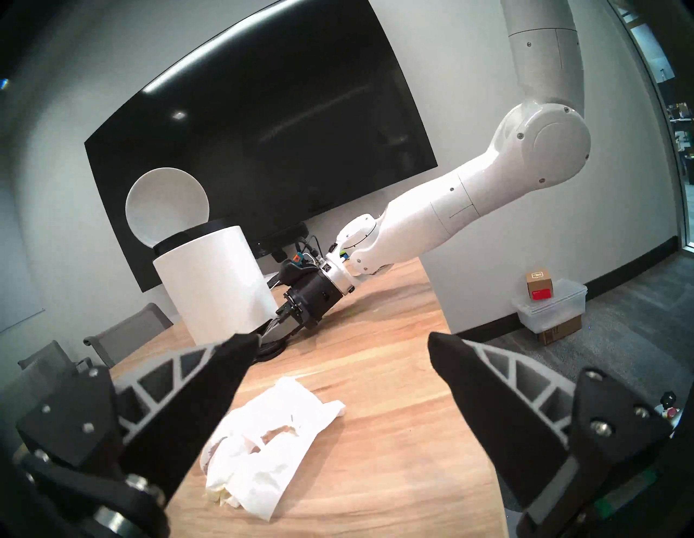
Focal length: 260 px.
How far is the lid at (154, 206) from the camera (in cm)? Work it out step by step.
Physical size ≈ 16.7 cm
Edge pixels: (127, 220), (201, 185)
Apparent size = √((201 - 127)² + (220 - 185)²) = 82 px
Distance from the camera = focal length × physical size / apparent size = 260 × 16.7 / 82 = 53.0 cm
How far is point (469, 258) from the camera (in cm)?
126.7
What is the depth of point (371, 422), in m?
0.229
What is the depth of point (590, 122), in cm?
102.0
